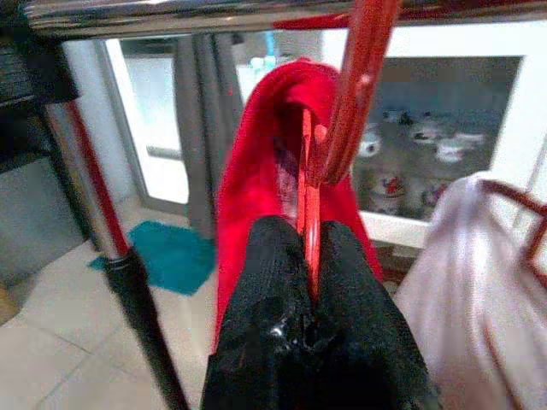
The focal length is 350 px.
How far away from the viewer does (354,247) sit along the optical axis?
7.6 cm

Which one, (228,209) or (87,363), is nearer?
(228,209)

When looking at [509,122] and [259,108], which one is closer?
[259,108]

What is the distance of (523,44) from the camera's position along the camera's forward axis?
0.494 m

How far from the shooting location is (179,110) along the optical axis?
1056 mm

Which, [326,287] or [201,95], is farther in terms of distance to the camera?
[201,95]

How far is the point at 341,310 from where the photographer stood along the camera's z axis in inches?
2.42

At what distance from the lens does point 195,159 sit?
1.111m

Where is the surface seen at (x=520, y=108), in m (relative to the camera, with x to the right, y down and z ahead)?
(0.391, -0.143, 0.533)

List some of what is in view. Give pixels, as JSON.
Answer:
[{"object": "red hanger", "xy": [354, 95]}]

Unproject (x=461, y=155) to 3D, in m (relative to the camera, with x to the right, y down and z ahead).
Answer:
(0.381, -0.089, 0.678)

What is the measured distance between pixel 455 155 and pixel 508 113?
146 millimetres

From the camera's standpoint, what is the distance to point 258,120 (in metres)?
0.128

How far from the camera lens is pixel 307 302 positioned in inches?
2.47

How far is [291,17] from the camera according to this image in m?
0.122

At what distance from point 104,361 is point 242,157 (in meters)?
1.090

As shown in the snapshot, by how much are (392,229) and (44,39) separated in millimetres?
678
